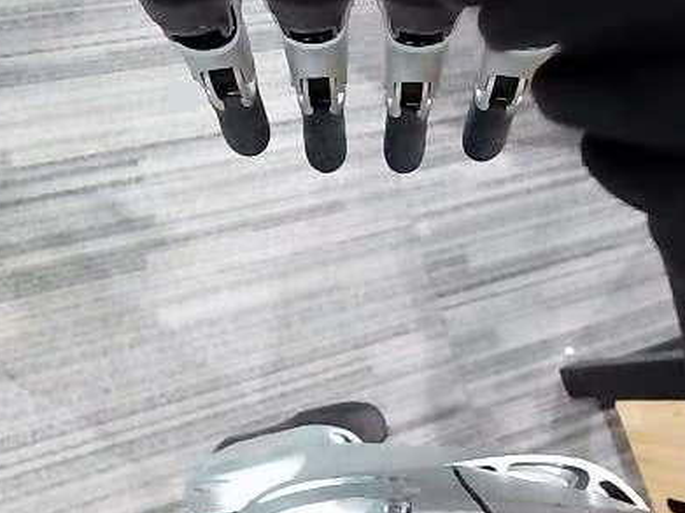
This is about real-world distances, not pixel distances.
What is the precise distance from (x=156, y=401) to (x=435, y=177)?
0.42m

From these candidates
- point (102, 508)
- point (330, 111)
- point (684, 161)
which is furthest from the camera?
point (102, 508)

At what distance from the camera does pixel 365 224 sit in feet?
2.13

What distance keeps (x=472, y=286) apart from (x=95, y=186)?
1.471 ft

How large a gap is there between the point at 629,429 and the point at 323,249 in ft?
1.30

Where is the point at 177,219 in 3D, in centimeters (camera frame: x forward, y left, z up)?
(61.4, 18.3, 4.0)

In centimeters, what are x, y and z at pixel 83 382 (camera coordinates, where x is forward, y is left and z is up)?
(55.0, 26.1, -12.9)

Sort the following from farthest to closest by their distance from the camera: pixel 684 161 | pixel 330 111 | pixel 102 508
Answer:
pixel 102 508 > pixel 330 111 > pixel 684 161

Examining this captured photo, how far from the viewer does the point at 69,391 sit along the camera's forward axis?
54.6cm

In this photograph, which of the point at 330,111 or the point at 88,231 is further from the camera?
the point at 88,231

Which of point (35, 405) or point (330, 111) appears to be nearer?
point (330, 111)

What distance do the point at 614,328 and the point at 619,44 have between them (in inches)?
27.73

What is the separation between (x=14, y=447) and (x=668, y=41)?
0.62 m

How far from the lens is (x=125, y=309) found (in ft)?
1.89

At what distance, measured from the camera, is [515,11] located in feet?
0.20

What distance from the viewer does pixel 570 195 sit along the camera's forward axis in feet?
2.35

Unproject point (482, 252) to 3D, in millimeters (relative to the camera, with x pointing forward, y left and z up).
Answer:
(667, -180, 4)

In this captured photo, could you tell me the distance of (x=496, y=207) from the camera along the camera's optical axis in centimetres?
69.0

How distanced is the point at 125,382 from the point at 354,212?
1.038 feet

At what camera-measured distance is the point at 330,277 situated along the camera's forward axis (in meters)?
0.62

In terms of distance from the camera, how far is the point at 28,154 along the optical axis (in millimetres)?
611

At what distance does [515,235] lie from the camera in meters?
0.68
